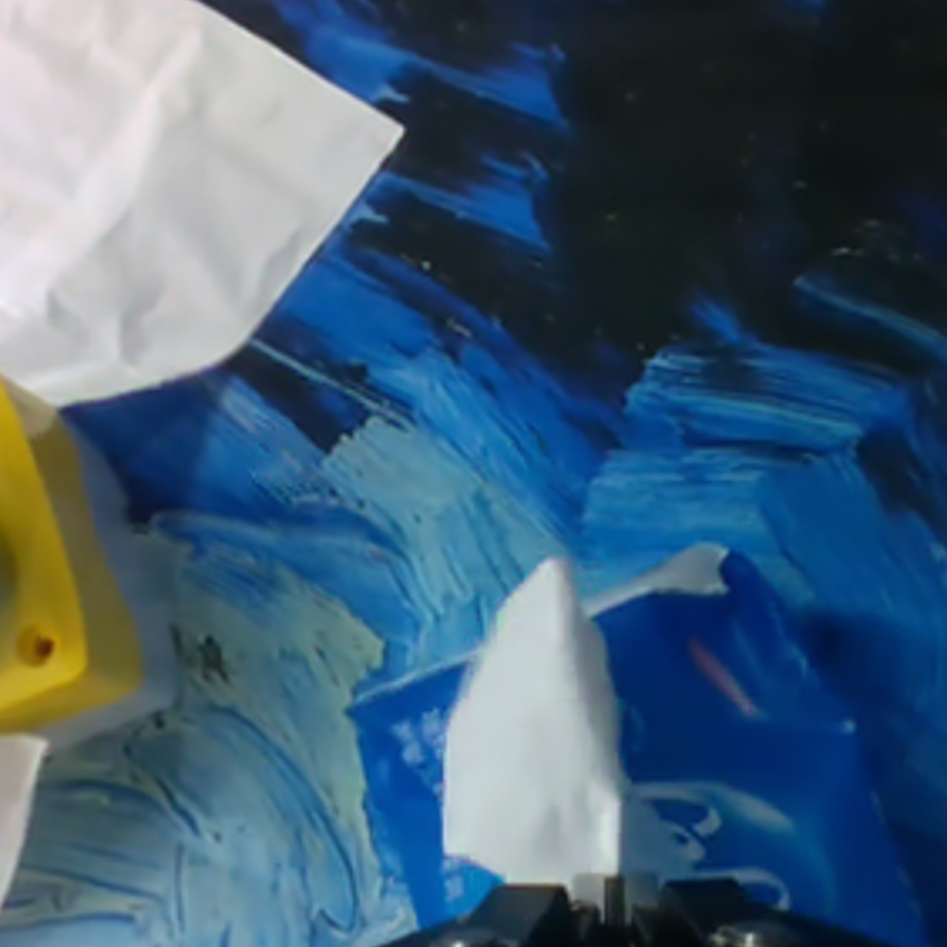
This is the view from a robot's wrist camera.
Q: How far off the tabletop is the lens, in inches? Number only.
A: 14.1
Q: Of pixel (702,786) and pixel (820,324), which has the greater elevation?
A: pixel (702,786)
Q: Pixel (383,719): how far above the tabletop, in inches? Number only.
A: 1.5
